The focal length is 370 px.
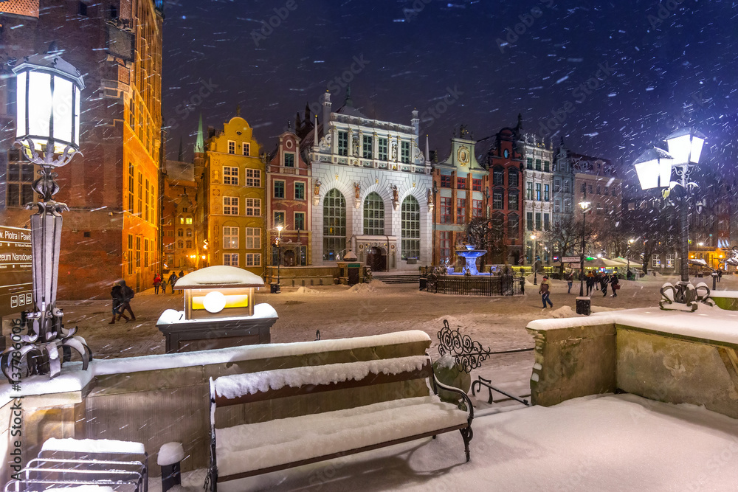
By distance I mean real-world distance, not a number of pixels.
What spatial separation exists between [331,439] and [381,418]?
2.29ft

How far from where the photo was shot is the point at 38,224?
329cm

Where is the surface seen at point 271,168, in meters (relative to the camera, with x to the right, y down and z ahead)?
(-9.45, -7.49, 35.34)

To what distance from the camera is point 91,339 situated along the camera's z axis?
35.8ft

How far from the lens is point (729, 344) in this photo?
176 inches

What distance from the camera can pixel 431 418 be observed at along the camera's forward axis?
381 centimetres

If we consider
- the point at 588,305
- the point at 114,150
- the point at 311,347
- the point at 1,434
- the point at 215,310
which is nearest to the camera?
the point at 1,434

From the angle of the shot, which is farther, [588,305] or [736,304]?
[588,305]

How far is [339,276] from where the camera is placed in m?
30.8

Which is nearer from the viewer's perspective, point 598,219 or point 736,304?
point 736,304

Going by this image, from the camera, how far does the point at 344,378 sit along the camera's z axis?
156 inches

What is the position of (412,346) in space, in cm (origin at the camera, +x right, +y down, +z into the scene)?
(55, 129, 470)

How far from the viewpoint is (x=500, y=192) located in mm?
47375

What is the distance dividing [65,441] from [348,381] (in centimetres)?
247

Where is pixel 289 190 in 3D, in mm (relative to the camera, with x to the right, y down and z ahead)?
(-7815, -5453, 36031)

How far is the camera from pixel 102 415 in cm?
339

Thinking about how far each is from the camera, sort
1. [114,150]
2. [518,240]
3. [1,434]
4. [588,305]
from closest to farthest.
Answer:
[1,434] → [588,305] → [114,150] → [518,240]

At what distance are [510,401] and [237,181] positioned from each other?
109ft

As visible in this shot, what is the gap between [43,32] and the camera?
20.3 m

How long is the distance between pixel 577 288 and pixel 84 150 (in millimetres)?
34373

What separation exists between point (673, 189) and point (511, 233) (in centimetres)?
4209

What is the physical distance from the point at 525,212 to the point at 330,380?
49.5 meters
